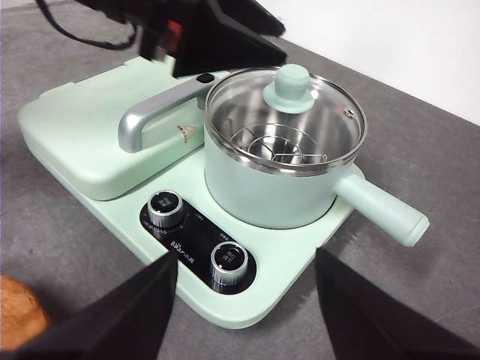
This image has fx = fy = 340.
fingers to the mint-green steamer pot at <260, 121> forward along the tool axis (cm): 27.9
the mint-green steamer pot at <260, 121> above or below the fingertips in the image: above
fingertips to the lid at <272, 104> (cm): 21.4
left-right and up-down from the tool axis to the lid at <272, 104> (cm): right by 2.4, up by 2.3
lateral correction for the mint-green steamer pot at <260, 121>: right
